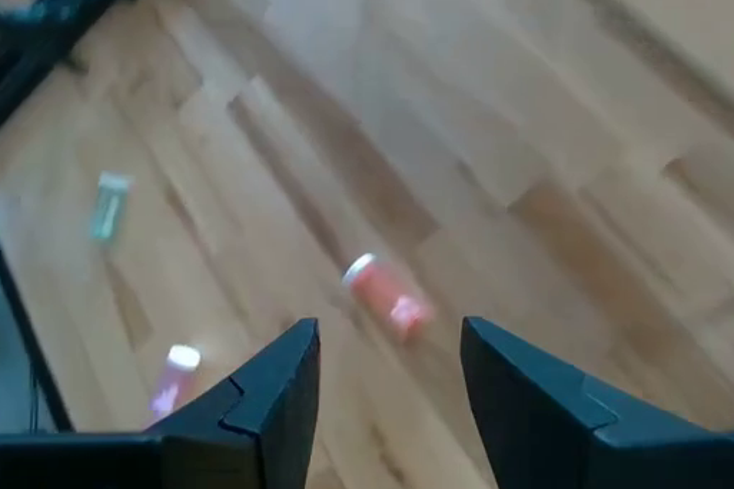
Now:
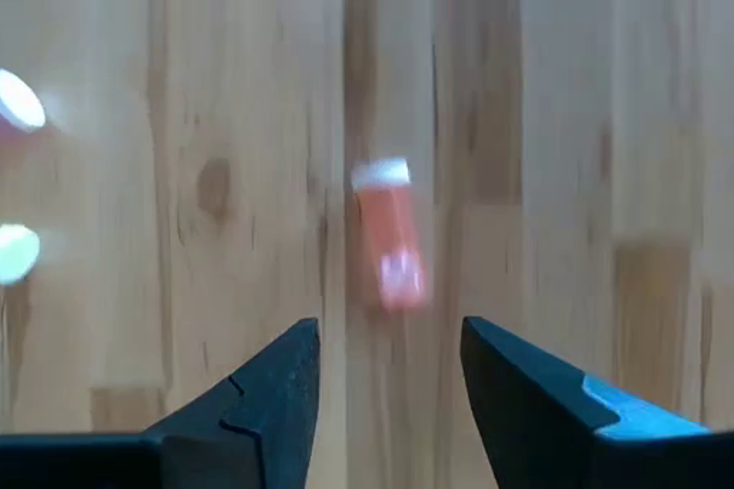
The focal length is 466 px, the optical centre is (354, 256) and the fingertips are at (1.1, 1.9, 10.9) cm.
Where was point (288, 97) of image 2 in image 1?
[297, 266]
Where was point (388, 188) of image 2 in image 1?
[369, 272]
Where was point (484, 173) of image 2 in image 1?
[412, 228]
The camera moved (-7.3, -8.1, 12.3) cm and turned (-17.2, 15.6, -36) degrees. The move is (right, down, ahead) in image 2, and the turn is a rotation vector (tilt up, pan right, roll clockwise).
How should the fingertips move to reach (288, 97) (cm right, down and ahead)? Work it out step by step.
Same point in image 1: (297, 266)
Lens distortion: small
Without the rotation = (297, 266) rotated by (17.2, -15.6, 36) degrees = (214, 44)
Parallax in x = 214 − 288 = -74 px
Pixels from centre = 214 − 354 = -140 px
Depth = (focal length × move right − pixels from centre × move ahead) / parallax = (466 × (-7.3) − (-140) × 12.3) / (-74) = (-3401.8 − (-1722)) / (-74) = -1679.8 / (-74) = 22.7 cm
Right of the camera = (x − centre x) × depth / focal length = (288 − 354) × 22.7 / 466 = -3.2 cm
Down from the camera = (y − centre y) × depth / focal length = (97 − 256) × 22.7 / 466 = -7.7 cm
Offset = (right, down, depth) − fingertips = (-3.2, -7.7, 22.7) − (1.1, 1.9, 10.9) = (-4.3, -9.6, 11.8) cm
Between the fingers? no
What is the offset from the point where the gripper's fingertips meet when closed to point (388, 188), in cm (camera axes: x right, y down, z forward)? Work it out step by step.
Same point in image 1: (369, 272)
Lens distortion: small
Without the rotation = (369, 272) rotated by (17.2, -15.6, 36) degrees = (278, 102)
Parallax in x = 278 − 388 = -110 px
Pixels from centre = 278 − 354 = -76 px
Depth = (focal length × move right − pixels from centre × move ahead) / parallax = (466 × (-7.3) − (-76) × 12.3) / (-110) = (-3401.8 − (-934.8)) / (-110) = -2467 / (-110) = 22.4 cm
Right of the camera = (x − centre x) × depth / focal length = (388 − 354) × 22.4 / 466 = 1.6 cm
Down from the camera = (y − centre y) × depth / focal length = (188 − 256) × 22.4 / 466 = -3.3 cm
Offset = (right, down, depth) − fingertips = (1.6, -3.3, 22.4) − (1.1, 1.9, 10.9) = (0.5, -5.2, 11.5) cm
Between the fingers? no
